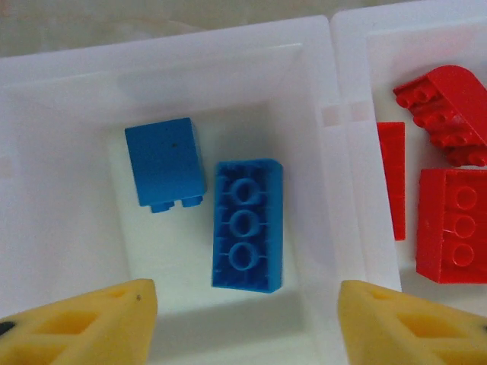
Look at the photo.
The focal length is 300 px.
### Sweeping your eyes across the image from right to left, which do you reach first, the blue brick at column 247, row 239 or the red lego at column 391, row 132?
the red lego

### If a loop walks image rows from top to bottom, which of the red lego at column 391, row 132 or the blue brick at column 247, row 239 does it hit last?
the blue brick

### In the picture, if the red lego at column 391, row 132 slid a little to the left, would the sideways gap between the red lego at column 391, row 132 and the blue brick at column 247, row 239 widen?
no

